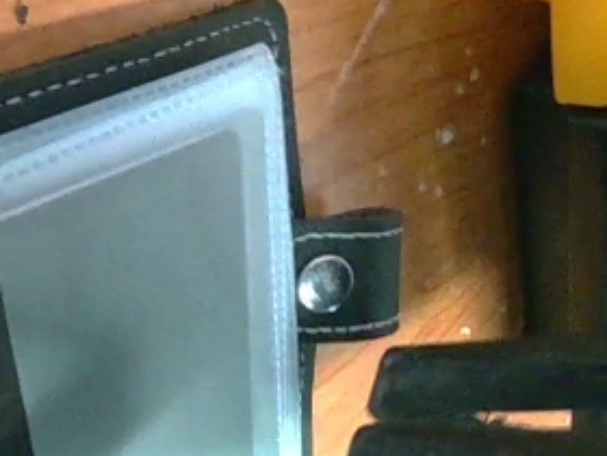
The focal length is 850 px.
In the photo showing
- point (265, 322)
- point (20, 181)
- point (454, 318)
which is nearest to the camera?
point (20, 181)

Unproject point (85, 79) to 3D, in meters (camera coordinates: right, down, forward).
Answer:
(-0.027, -0.018, 0.102)

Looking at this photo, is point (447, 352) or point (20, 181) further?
point (447, 352)

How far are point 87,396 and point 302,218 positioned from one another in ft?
0.172

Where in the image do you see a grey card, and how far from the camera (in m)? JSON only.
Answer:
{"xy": [107, 394], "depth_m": 0.106}

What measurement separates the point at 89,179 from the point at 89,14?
0.024 m

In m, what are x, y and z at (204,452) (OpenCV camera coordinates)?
(-0.015, 0.034, 0.126)

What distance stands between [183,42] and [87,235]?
3.2cm

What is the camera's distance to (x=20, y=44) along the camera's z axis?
100 mm

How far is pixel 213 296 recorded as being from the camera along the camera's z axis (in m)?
0.120

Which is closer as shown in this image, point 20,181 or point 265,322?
point 20,181

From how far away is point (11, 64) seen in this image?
0.100 metres

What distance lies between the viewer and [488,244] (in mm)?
218

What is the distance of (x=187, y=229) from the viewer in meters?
0.113

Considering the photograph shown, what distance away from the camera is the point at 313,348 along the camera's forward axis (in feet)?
0.498

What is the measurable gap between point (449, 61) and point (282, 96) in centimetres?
6.0

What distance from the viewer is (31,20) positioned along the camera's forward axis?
0.101m

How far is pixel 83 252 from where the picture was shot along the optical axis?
0.099m
